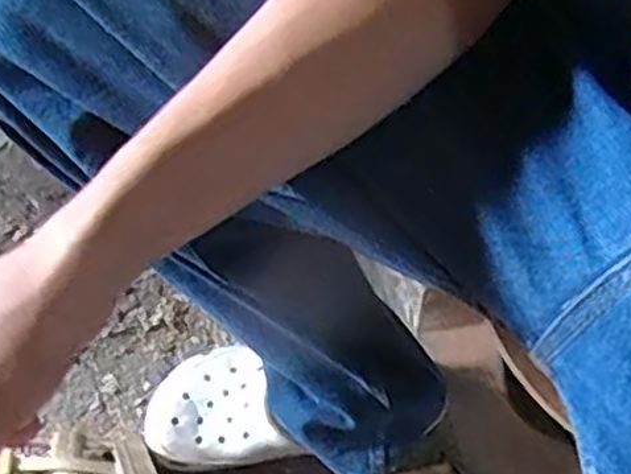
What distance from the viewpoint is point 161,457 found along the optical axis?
0.691 metres

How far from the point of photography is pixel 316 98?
14.05 inches

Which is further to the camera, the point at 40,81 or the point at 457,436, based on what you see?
the point at 457,436

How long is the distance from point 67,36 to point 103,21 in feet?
0.063

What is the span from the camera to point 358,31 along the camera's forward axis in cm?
35.0

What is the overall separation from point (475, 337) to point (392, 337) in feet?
0.435

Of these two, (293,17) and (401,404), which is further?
(401,404)

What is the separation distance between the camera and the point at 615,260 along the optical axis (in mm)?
352

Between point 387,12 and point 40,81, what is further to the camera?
point 40,81

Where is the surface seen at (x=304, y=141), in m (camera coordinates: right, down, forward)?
(-0.005, -0.042, 0.366)

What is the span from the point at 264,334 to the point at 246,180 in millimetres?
255

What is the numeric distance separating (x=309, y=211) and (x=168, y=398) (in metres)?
0.343

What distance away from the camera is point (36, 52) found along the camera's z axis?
39.0 cm

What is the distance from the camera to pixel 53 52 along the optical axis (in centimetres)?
39.0

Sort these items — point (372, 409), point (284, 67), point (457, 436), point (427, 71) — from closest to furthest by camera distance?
point (284, 67) < point (427, 71) < point (372, 409) < point (457, 436)

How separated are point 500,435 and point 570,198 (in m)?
0.413

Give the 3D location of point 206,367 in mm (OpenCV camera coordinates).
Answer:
(-96, 116, 715)

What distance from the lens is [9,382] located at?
0.312 metres

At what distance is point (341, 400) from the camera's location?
62.6cm

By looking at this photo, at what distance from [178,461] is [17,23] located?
0.416 m

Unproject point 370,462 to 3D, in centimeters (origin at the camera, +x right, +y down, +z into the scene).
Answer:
(4.4, 18.0, 64.5)

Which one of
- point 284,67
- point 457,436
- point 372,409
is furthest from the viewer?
point 457,436

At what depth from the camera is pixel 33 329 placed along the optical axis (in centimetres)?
31.2
